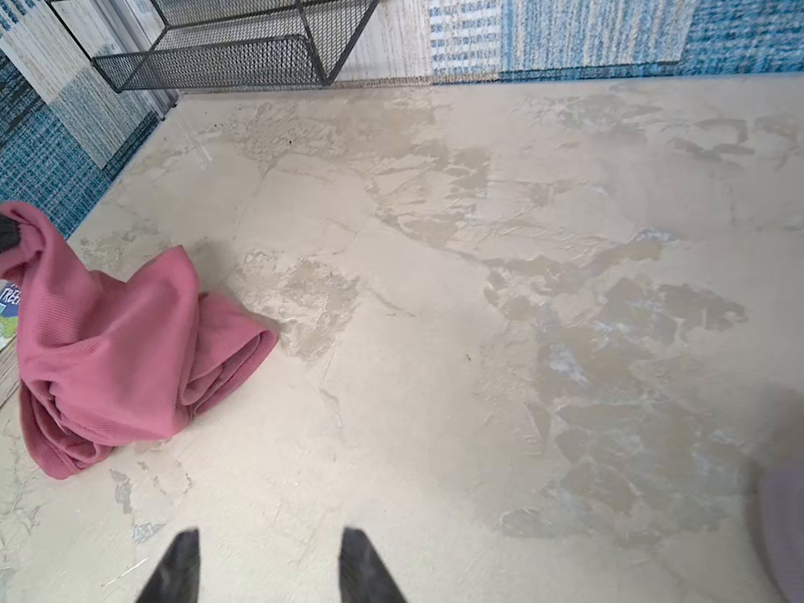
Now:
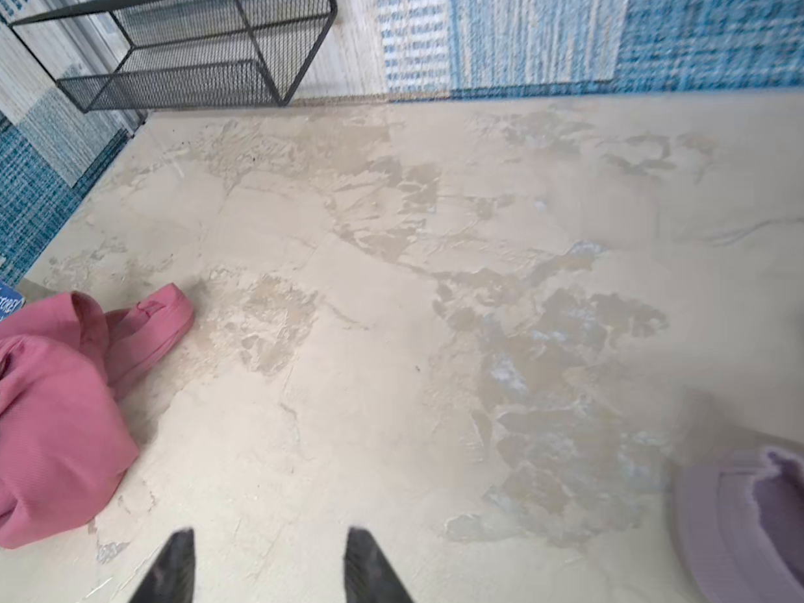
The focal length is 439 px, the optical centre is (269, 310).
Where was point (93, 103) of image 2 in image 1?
[127, 83]
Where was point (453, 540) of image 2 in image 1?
[509, 535]
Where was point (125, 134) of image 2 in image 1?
[155, 116]
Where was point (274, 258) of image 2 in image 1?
[313, 242]
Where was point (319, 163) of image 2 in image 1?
[360, 146]
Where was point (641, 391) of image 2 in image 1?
[716, 387]
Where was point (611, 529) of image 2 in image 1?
[684, 531]
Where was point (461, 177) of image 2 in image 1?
[513, 161]
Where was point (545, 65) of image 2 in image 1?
[606, 45]
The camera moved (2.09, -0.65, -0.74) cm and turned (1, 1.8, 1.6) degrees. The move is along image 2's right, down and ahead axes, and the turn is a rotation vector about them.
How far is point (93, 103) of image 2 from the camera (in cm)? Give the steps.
In image 1: (127, 83)
Lens distortion: small, but non-square pixels can throw off triangulation
Estimated depth ≈ 55.5 cm
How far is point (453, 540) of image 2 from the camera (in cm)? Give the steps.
In image 1: (509, 535)
Lens distortion: small, but non-square pixels can throw off triangulation
Estimated depth ≈ 23.7 cm
